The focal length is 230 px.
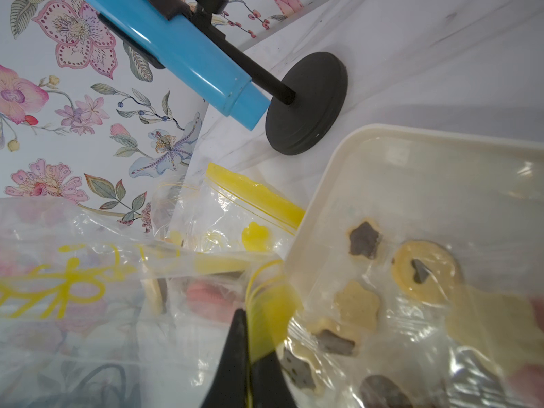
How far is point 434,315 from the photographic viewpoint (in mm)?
137

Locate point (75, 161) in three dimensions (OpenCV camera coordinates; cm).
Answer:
(-46.4, -9.4, 48.3)

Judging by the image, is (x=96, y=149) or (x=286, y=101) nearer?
(x=286, y=101)

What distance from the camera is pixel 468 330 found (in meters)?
0.12

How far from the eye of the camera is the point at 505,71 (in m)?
0.14

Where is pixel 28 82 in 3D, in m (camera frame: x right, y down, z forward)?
(-0.501, -0.234, 0.403)

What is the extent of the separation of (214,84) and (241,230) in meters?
0.20

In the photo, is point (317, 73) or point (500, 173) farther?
point (317, 73)

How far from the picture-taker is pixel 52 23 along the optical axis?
399mm

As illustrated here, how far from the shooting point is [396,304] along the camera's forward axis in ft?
0.50

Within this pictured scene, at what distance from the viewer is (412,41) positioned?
18.9 cm

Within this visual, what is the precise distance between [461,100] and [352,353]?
6.53 inches

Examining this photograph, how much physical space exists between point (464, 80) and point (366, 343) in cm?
16.6

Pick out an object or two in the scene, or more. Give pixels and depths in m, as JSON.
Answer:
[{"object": "tray", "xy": [349, 148], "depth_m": 0.190}]

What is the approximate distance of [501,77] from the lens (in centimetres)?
14.4

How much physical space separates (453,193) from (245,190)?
16.4 centimetres

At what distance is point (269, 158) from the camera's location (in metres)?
0.30

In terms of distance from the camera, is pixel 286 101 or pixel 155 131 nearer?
pixel 286 101
